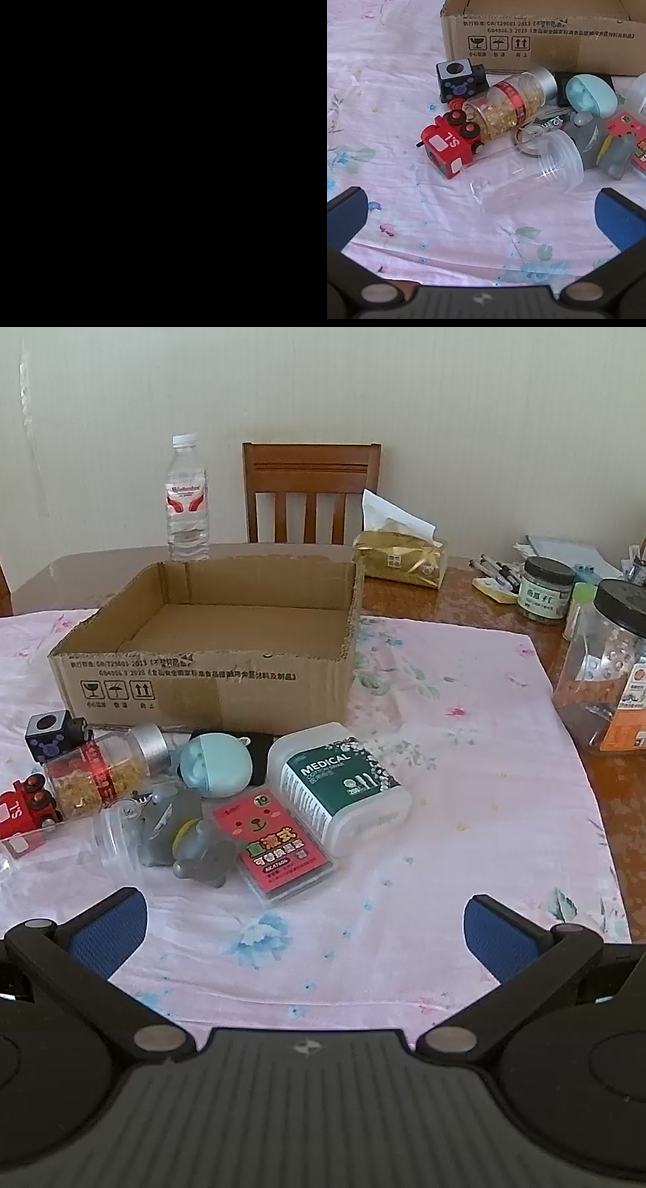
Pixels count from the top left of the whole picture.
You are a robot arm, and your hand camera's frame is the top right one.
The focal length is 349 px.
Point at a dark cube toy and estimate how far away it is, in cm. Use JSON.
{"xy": [460, 76], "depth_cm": 33.7}
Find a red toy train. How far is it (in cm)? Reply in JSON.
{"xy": [450, 142], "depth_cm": 30.4}
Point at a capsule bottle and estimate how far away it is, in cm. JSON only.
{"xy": [510, 104], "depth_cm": 31.9}
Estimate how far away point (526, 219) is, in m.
0.277
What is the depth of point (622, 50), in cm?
36.8
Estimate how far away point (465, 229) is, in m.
0.272
